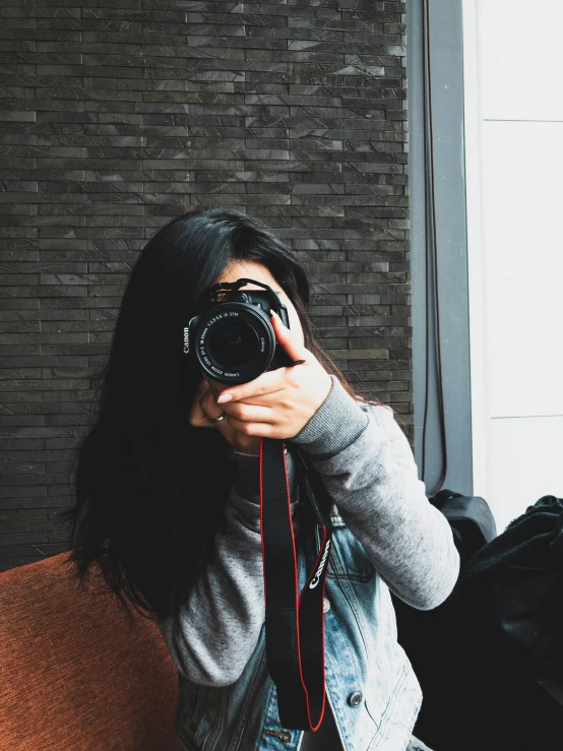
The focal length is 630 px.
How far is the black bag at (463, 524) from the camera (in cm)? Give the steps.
Edge pixels: (440, 490), (473, 555)
Physical size: about 13.7 cm
Size in pixels = sqrt((473 - 440)^2 + (555 - 490)^2) = 73 px
Distance = focal length * physical size / size in pixels = 630 * 13.7 / 73 = 118.2 cm
